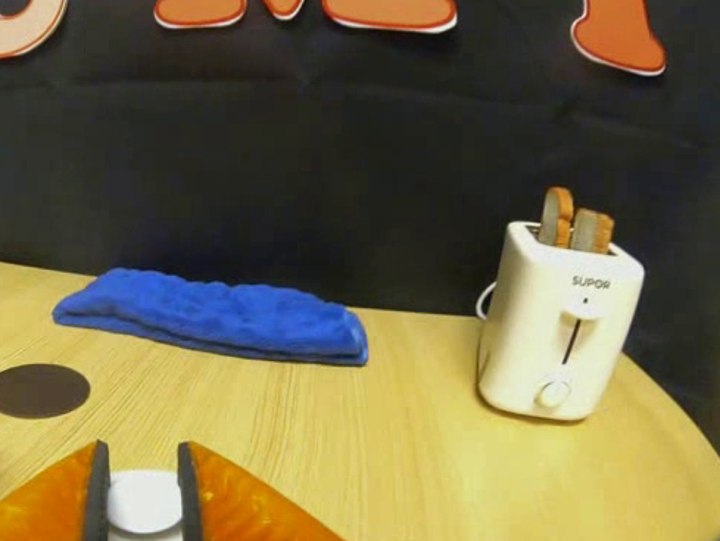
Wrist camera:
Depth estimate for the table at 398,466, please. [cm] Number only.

33.0

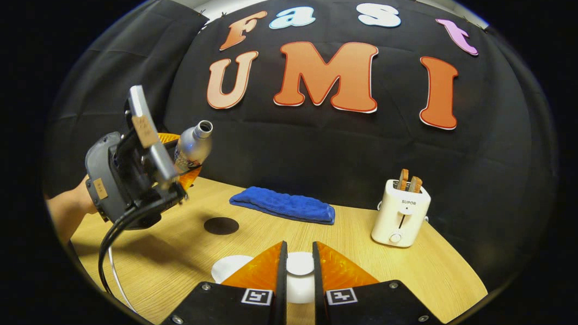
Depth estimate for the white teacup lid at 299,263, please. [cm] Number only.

10.9

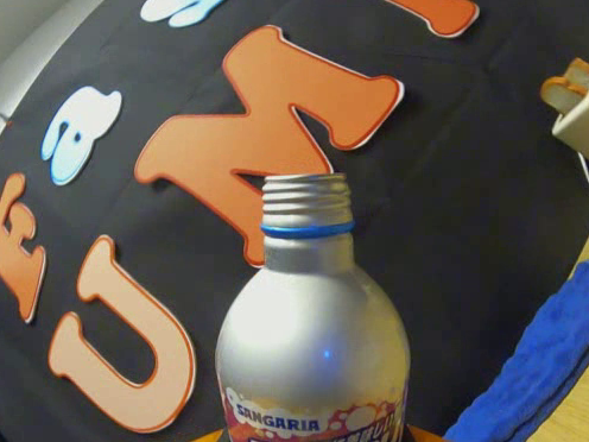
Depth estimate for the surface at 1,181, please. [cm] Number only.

82.5

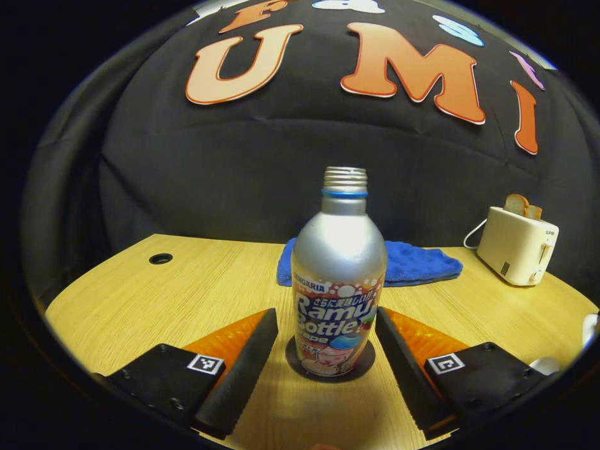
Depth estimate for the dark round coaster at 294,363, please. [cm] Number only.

14.9

